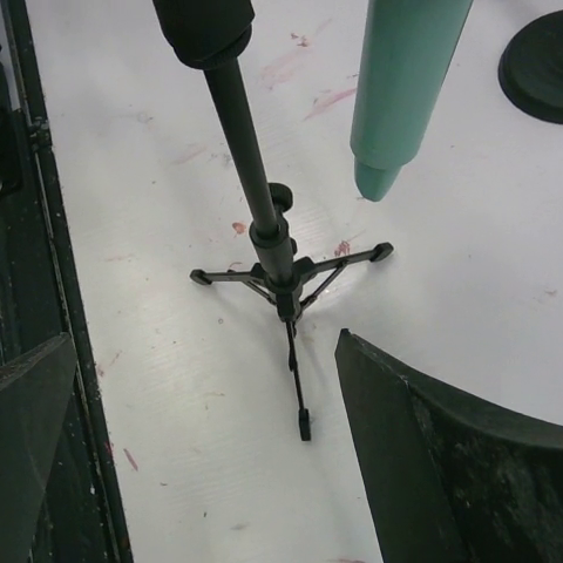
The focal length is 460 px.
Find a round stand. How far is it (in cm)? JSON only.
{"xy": [547, 65], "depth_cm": 37.8}
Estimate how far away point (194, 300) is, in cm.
39.8
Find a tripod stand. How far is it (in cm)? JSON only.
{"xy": [209, 34], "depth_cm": 10.3}
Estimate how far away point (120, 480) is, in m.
0.362
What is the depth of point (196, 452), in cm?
35.6
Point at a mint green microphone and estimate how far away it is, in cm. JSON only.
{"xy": [412, 35], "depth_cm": 15.0}
